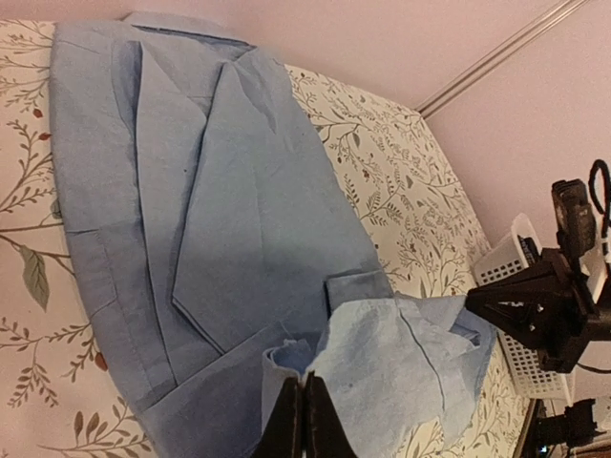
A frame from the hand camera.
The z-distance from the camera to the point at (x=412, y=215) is 17.8 inches.
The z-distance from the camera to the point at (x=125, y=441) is 5.2 inches.
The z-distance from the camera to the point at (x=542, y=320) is 8.1 inches.
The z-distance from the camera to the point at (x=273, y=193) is 10.5 inches.
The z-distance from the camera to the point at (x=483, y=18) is 18.8 inches.
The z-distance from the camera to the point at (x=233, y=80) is 11.2 inches.
